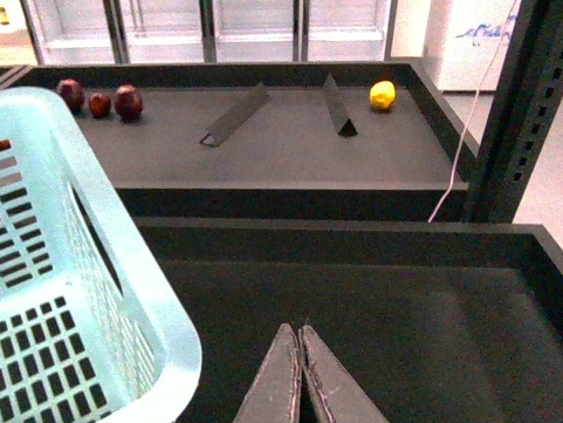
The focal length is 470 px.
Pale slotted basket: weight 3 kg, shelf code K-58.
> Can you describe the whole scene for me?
Two dark, shallow trays or bins sit one behind the other, with a pale slotted basket leaning into view on the left. The farther one holds a few dark red round items, a small yellow object and two dark strips, while the nearer one looks empty apart from the gripper's tips reaching in from the bottom. Behind them are some light-coloured panels or containers and a dark perforated upright on the right.
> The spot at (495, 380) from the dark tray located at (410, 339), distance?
Approximately 113 millimeters
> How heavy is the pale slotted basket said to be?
The pale slotted basket is listed as weighing 3 kg.
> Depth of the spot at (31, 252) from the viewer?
Approximately 426 millimeters
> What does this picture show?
It shows a gripper's view over dark trays, with a pale slotted basket on the left and a few small red and yellow objects in the farther tray.
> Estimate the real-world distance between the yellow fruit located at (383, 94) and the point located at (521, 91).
Approximately 638 millimeters
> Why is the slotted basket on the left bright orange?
The slotted basket isn't orange; it's a pale mint green.
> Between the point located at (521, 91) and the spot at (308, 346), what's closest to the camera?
The spot at (308, 346)
